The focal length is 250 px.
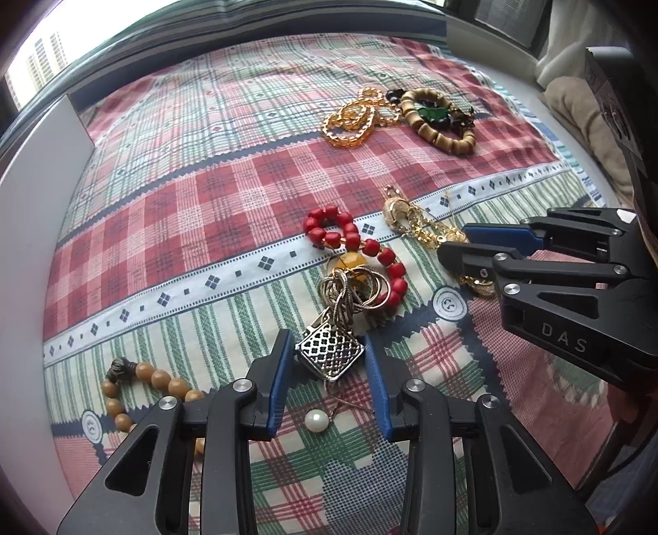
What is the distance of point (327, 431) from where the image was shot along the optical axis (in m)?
0.106

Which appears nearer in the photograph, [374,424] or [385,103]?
[374,424]

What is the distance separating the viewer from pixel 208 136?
0.613 ft

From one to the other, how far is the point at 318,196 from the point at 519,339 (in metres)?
0.163

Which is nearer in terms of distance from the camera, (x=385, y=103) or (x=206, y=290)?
(x=206, y=290)

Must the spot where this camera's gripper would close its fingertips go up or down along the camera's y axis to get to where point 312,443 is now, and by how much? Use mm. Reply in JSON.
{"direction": "down", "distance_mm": 47}

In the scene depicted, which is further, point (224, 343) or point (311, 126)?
point (311, 126)

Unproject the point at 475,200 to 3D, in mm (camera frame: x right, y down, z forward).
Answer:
(116, -57, 170)

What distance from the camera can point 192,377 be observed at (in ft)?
0.363

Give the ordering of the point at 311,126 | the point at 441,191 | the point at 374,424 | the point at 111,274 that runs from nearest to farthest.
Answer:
the point at 374,424, the point at 111,274, the point at 441,191, the point at 311,126

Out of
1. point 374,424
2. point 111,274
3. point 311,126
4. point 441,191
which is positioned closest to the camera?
point 374,424

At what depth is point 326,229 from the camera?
0.490 feet

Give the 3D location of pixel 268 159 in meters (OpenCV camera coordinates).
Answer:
(-0.044, -0.086, 0.176)

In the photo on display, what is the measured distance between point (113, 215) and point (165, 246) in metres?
0.076

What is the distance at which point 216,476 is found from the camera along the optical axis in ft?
0.132

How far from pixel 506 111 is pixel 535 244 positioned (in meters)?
0.329

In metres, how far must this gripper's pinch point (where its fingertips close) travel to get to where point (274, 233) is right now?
0.068

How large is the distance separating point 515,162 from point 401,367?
0.888 feet

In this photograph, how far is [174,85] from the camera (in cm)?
23.8

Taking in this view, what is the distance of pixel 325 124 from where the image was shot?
0.191 m

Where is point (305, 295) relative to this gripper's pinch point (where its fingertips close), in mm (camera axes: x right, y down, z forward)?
(-11, -23, 3)

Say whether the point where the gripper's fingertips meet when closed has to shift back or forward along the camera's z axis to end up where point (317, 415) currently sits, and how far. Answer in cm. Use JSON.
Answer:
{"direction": "back", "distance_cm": 2.5}

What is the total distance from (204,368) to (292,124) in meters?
0.200

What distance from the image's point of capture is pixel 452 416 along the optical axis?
6.5 centimetres

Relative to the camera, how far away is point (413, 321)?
0.424ft

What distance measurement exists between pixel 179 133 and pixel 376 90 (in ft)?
0.703

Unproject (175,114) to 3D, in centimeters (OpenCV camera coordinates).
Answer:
(-17.1, -17.9, 20.8)
